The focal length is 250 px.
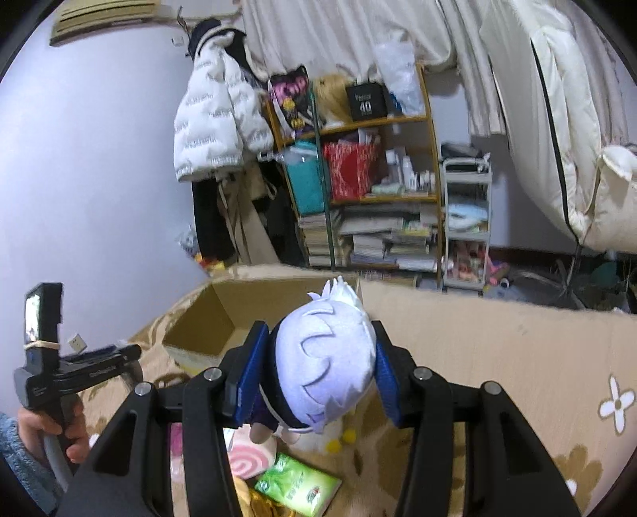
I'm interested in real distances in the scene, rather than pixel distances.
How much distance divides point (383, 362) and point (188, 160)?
998 mm

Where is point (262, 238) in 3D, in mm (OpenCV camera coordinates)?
(-280, -132, 1243)

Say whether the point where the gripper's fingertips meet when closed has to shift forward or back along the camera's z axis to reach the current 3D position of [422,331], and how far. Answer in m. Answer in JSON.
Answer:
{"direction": "forward", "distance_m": 0.220}

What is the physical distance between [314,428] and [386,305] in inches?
14.17

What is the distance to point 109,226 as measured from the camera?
90.6 cm

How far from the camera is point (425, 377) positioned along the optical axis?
7.0cm

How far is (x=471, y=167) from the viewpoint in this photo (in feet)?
2.306

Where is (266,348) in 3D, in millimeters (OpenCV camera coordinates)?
(-23, 38, 105)

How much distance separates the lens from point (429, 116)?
70.3 cm

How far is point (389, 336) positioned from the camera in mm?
359

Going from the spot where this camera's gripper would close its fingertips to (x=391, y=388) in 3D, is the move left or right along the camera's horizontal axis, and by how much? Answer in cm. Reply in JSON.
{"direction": "right", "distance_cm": 2.4}

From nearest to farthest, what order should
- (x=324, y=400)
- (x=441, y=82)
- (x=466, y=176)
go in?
(x=324, y=400) → (x=466, y=176) → (x=441, y=82)

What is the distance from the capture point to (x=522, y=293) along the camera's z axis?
2.591 ft

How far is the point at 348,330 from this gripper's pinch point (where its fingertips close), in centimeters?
3.4

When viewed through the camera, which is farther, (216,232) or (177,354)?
(216,232)

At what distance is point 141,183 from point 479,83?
1654mm

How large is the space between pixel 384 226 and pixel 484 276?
50.3 centimetres

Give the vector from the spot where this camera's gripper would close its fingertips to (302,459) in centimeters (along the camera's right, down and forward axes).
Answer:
(-1.7, 18.6, 8.5)

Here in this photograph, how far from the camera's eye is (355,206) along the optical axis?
1119mm

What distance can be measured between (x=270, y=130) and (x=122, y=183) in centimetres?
82.4

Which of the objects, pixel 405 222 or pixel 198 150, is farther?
pixel 405 222

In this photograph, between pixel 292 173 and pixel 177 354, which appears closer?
pixel 177 354

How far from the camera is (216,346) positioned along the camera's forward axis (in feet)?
1.230

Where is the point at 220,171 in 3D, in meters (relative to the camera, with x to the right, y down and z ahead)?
(-0.435, -0.420, 0.996)

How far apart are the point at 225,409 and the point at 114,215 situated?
4.445 feet

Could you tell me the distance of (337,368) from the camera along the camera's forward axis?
0.291 ft

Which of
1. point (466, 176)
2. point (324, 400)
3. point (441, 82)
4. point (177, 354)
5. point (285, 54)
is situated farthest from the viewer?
point (285, 54)
